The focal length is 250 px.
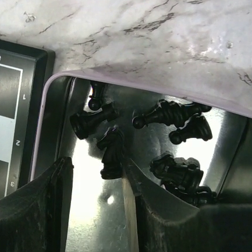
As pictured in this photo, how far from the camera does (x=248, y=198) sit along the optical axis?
0.478 ft

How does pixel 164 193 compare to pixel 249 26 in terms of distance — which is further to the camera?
pixel 249 26

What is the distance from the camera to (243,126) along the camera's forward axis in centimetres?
16.2

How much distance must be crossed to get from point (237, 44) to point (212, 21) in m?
0.02

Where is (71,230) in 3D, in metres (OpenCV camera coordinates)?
(-0.042, 0.081, 0.191)

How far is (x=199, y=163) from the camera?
17.1 centimetres

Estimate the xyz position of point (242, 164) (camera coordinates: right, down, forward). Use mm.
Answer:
(71, 24, 161)

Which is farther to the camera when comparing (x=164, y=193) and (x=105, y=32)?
(x=105, y=32)

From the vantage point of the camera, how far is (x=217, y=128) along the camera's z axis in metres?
0.16

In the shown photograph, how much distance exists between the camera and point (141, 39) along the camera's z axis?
15.7 centimetres

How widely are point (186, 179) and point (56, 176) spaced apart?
87 mm

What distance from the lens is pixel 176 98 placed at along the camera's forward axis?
0.16m

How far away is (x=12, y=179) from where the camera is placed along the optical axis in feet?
0.56

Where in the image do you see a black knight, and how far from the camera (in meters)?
(112, 155), 0.162 meters

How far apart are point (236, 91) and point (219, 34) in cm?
3.5

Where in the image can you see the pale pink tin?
(159,88)

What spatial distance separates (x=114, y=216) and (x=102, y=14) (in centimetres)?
13.9

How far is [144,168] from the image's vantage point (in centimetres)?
17.5

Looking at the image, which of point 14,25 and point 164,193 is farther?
point 14,25
